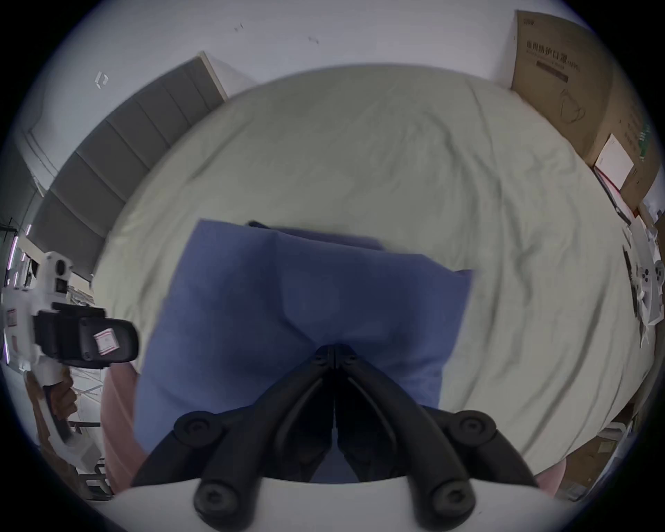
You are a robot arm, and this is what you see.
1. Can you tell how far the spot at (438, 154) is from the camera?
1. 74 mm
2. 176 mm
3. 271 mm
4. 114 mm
2
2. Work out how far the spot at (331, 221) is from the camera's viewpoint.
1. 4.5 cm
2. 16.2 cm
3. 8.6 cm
2
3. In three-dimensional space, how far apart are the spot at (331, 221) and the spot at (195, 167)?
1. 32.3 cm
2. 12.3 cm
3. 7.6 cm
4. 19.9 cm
1
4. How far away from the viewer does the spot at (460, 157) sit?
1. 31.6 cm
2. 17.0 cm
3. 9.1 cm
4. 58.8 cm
2
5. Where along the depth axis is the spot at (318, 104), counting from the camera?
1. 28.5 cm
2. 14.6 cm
1
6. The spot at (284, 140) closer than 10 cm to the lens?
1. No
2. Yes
1
